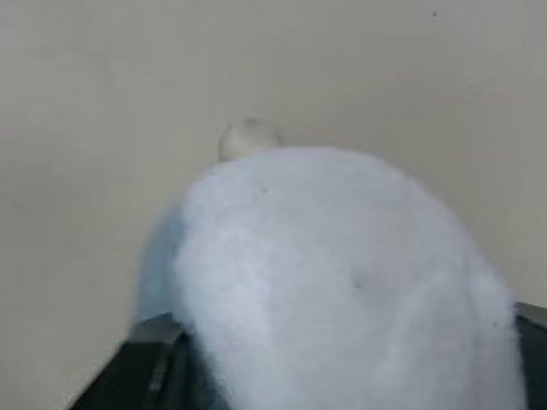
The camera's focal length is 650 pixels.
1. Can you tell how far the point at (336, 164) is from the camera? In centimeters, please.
It's about 9.4 centimeters away.
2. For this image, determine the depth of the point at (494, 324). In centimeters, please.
It's 8.5 centimeters away.
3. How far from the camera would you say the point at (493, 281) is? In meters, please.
Approximately 0.090 meters.
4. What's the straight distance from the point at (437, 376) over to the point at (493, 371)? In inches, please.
About 0.4 inches, straight-line.
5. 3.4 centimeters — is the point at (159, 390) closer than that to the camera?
no
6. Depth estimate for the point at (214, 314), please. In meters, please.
It's 0.079 meters away.
